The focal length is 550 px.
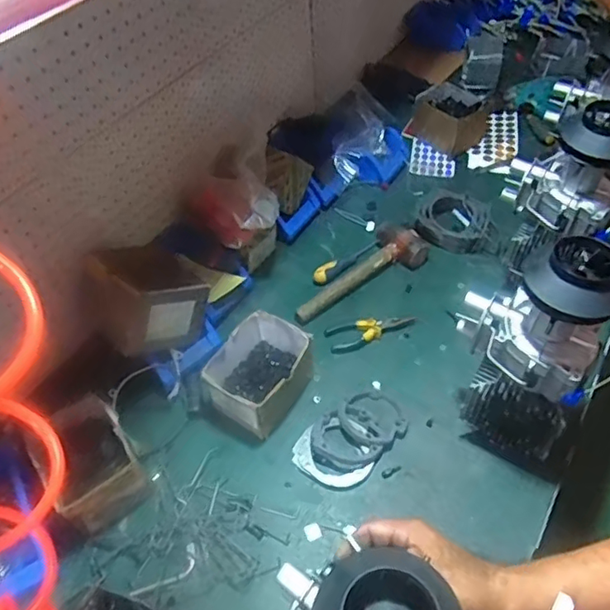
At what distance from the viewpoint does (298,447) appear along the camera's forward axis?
80.0cm

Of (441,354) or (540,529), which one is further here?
(441,354)

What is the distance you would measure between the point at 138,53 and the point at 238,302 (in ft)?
1.41

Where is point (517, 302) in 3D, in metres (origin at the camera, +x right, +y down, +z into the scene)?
(0.269, -0.004, 0.695)

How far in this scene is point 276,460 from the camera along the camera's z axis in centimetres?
79.5

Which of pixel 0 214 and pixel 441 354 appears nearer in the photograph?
pixel 0 214

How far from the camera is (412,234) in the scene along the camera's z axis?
1013 mm

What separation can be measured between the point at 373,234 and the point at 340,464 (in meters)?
0.48

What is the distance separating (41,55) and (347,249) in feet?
1.95

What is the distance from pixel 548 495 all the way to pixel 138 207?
76.4cm

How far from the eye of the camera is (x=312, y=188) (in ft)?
3.58

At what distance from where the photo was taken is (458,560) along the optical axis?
457 millimetres

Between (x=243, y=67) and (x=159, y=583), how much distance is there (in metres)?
0.86

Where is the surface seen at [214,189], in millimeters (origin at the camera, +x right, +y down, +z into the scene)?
(-157, -200, 955)

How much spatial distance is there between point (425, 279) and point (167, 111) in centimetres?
53.3

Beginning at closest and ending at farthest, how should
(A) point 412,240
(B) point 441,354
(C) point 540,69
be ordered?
(B) point 441,354, (A) point 412,240, (C) point 540,69

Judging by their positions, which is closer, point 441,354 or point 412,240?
point 441,354

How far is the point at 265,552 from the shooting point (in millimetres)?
719

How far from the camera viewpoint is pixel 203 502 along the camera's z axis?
75.8 cm

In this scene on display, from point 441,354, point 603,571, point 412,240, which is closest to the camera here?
point 603,571

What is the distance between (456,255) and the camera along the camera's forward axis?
1.05 metres

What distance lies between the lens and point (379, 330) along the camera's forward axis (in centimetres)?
92.4

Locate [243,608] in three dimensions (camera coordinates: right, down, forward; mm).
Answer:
(-76, 375, 679)
